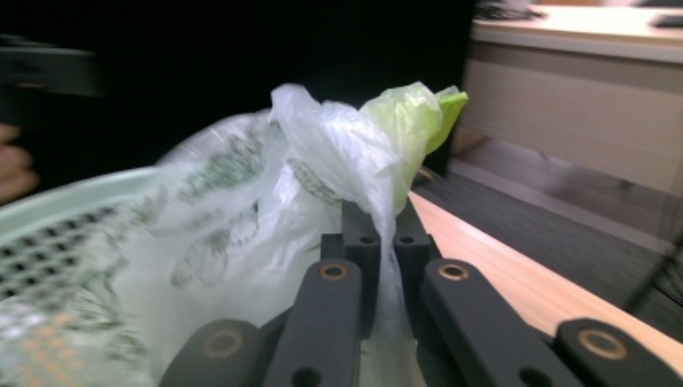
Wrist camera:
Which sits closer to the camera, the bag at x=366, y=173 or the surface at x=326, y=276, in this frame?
The surface at x=326, y=276.
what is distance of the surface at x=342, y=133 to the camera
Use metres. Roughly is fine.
~0.11 meters.
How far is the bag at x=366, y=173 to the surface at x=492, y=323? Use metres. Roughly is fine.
~0.05 meters.
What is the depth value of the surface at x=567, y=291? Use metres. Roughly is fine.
~0.44 meters.
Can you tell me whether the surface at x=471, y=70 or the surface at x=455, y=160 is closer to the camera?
The surface at x=471, y=70.
